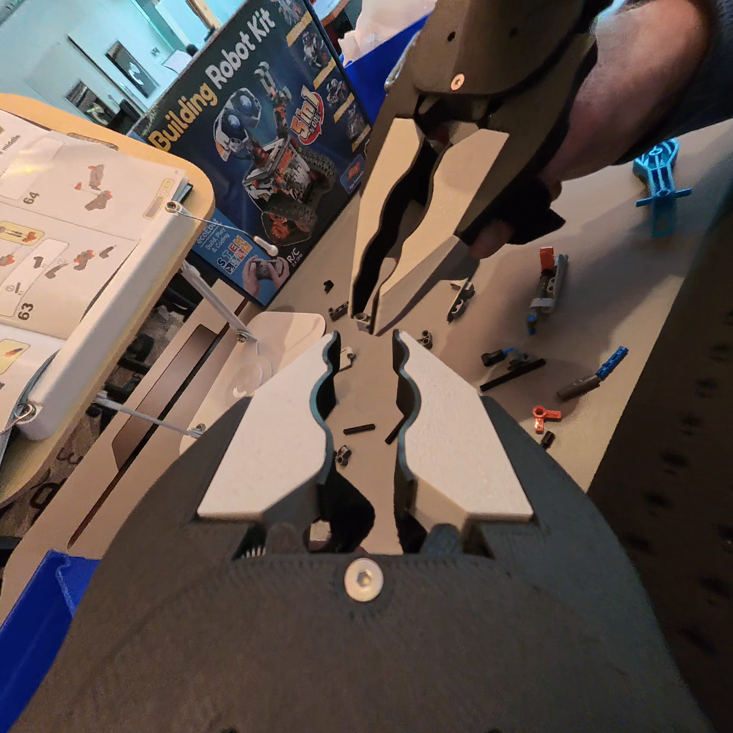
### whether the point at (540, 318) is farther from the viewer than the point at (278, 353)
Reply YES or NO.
NO

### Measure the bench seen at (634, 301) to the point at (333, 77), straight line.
Straight line: 0.452 m.

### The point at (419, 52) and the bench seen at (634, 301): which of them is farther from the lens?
The more distant is the bench seen at (634, 301).

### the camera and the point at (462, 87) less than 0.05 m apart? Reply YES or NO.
NO

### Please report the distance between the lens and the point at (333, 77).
I'd estimate 0.406 m.

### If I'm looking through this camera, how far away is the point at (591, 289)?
That's 0.224 m.

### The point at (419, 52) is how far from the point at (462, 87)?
approx 0.036 m

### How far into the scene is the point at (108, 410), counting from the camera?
2.208 m from the camera.

